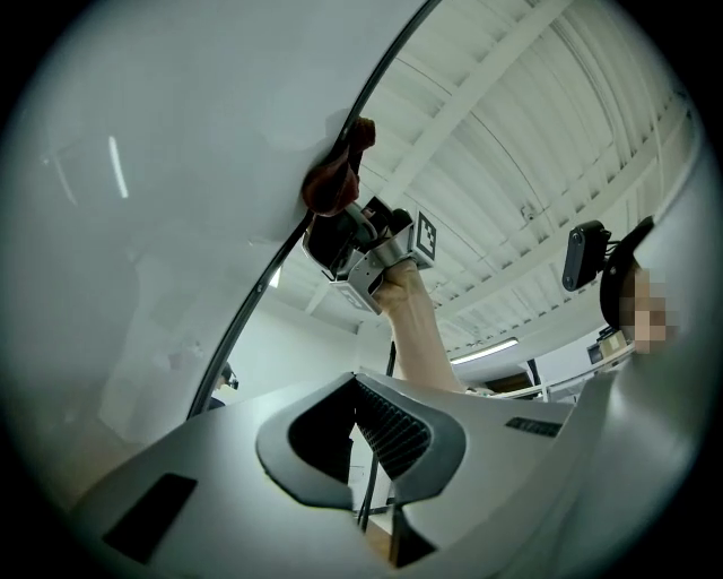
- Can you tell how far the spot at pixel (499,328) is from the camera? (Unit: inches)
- around 93.4 inches
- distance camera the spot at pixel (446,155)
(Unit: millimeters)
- around 922 millimeters
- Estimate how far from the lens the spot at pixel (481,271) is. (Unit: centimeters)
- around 161.4 centimeters
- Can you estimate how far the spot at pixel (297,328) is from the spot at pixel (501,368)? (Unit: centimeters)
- around 421.1 centimeters
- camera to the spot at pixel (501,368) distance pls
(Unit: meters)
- around 2.884 meters
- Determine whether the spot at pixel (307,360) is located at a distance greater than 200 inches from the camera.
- no
